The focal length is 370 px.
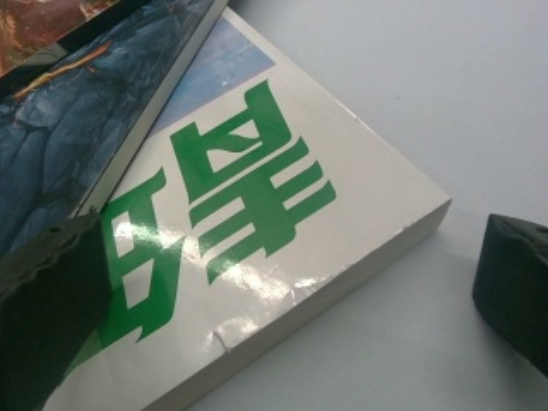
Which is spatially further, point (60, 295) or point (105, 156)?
point (105, 156)

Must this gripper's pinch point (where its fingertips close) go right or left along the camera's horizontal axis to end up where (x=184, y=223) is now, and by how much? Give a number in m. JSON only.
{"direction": "left", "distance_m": 0.028}

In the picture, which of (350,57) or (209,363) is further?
(350,57)

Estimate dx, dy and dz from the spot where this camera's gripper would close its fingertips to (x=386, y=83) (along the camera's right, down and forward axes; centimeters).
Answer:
(3.8, -5.2, 2.7)

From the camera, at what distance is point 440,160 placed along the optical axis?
11.9 centimetres

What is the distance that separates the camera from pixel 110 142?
0.11m

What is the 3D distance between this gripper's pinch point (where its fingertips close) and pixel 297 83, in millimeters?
47

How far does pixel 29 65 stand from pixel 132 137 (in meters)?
0.06

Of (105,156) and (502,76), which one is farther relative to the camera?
(502,76)

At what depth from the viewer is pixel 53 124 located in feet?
0.39

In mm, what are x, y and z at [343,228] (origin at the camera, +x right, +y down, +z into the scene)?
(17, 6, 92)

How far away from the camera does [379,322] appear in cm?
9.7

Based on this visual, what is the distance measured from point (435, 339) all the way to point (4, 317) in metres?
0.09

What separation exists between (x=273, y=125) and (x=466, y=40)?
8.9 cm

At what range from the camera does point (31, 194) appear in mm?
104

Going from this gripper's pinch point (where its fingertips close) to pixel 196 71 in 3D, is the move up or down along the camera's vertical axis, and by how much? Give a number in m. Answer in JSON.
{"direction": "up", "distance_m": 0.055}

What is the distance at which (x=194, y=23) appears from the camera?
136 mm

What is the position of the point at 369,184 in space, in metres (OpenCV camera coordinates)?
(0.025, -0.006, 0.098)

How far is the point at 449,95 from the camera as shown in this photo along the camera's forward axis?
13.2 centimetres

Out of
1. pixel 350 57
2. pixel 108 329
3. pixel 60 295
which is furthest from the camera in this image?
pixel 350 57

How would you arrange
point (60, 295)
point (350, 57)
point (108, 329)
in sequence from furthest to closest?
point (350, 57)
point (108, 329)
point (60, 295)

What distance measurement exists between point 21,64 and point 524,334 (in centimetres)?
16.8

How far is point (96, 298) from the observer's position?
0.263 ft

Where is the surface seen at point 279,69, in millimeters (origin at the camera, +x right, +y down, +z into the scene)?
(2, -46, 126)

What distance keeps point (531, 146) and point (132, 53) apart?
135 millimetres

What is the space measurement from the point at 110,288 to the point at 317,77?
107 millimetres

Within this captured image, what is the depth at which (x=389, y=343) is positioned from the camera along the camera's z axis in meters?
0.09
